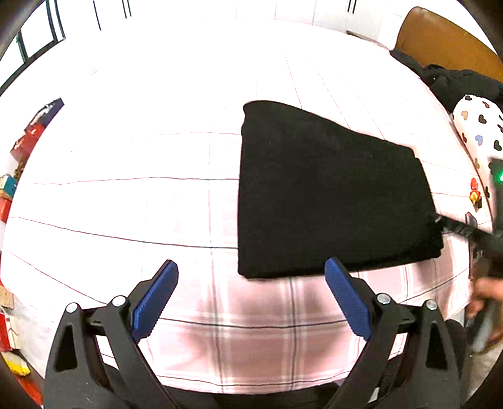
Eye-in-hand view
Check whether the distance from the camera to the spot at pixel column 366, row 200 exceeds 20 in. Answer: no
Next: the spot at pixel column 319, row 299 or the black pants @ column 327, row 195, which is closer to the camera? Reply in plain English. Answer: The spot at pixel column 319, row 299 is nearer.
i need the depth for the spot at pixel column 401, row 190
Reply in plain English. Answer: Approximately 8.8 in.
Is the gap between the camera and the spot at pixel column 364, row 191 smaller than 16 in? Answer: yes
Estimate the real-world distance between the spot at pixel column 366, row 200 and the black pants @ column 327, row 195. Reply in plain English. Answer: Around 2.2 in, point to point.
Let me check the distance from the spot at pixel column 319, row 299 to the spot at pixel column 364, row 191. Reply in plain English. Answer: Approximately 5.7 in.
